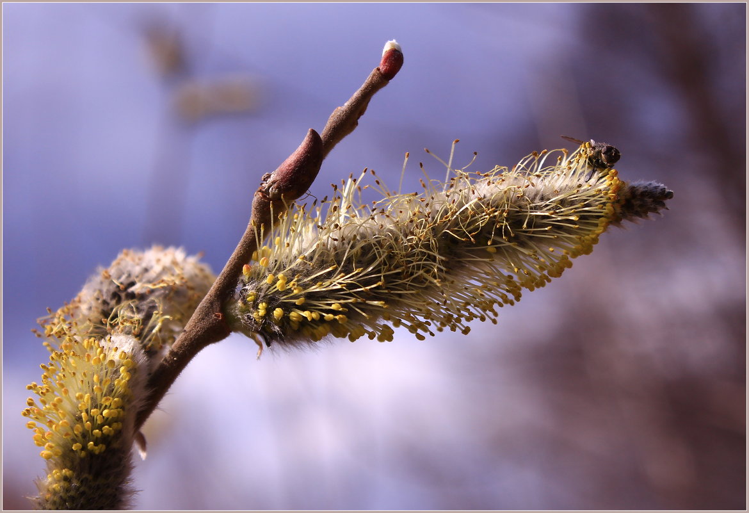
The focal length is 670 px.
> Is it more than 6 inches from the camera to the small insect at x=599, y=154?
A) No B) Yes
A
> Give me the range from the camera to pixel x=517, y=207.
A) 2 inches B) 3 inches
B
